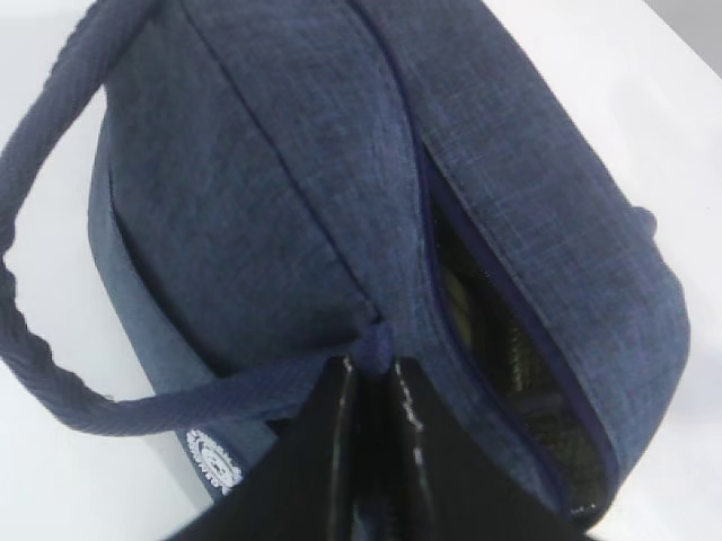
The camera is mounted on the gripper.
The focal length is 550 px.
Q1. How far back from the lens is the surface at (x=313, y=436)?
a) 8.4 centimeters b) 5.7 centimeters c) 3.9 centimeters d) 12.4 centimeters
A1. a

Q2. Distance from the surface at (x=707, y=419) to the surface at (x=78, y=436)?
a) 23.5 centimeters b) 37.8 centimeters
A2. b

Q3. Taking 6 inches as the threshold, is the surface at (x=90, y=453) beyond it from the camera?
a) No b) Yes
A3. b

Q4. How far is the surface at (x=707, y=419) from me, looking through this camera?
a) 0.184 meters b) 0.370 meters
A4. b

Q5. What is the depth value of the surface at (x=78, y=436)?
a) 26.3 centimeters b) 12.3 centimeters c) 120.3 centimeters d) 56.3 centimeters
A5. a

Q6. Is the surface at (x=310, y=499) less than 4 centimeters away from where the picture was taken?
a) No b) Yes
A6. a

